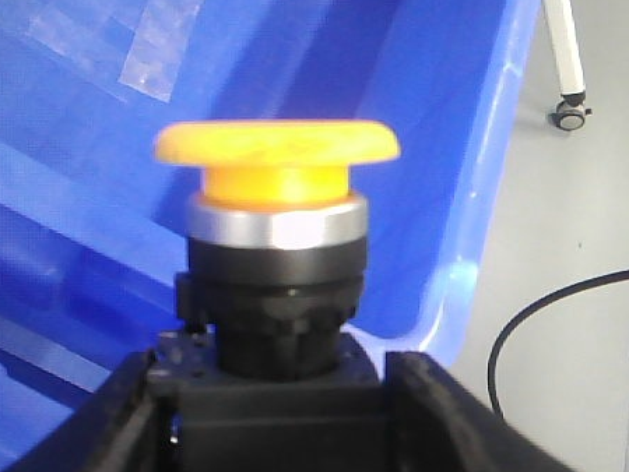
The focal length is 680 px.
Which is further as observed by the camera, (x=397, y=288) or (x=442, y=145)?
(x=442, y=145)

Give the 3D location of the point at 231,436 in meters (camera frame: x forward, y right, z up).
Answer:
(0.104, -0.013, -0.031)

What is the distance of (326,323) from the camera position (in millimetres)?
109

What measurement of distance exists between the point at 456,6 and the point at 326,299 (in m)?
0.293

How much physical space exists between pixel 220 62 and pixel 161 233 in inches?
10.33

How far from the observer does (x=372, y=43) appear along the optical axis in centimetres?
47.4

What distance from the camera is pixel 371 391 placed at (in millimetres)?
108

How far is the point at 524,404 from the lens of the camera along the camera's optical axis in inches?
53.11

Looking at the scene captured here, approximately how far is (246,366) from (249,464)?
15 millimetres

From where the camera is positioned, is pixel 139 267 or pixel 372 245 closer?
pixel 139 267

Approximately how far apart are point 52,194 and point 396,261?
0.122m

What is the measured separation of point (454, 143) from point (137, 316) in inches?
5.14

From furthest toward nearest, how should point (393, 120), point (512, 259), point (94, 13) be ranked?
point (512, 259)
point (94, 13)
point (393, 120)

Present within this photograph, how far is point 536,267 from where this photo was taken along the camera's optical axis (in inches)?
60.07

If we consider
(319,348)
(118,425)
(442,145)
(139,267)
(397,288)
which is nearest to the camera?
(118,425)

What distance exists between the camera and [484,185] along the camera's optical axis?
0.239 m

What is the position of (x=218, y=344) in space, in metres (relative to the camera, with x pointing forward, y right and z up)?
(0.110, -0.016, -0.018)

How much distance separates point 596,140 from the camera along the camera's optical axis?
1754 mm

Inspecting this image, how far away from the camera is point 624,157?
1.758 meters

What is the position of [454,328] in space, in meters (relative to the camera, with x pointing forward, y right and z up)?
(0.208, 0.042, -0.028)

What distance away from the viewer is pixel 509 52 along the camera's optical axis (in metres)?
0.274

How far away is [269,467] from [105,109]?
0.309 metres

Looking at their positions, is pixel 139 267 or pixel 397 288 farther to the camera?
pixel 397 288
